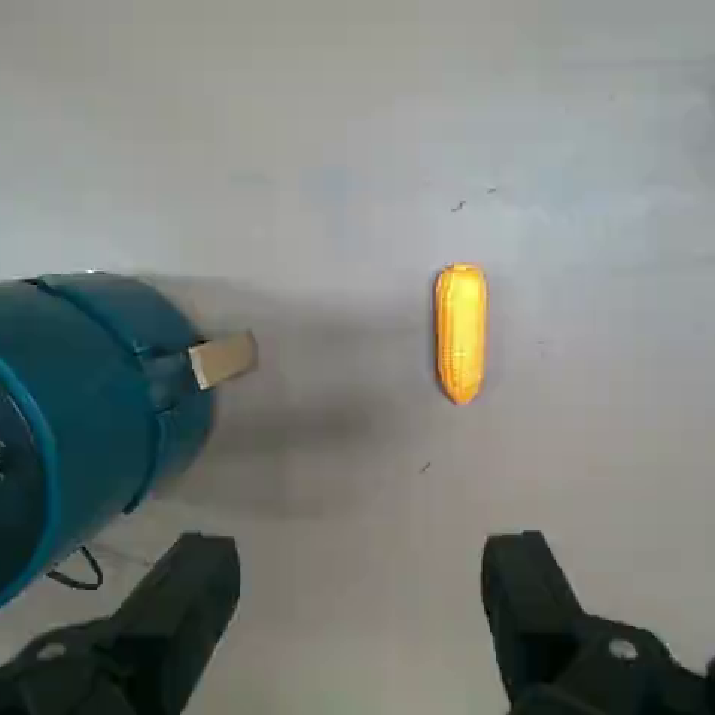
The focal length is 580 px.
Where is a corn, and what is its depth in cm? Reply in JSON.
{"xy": [462, 286], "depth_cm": 53.1}
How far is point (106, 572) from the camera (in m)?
0.631
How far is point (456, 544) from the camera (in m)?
0.619
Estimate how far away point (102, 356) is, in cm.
41.9
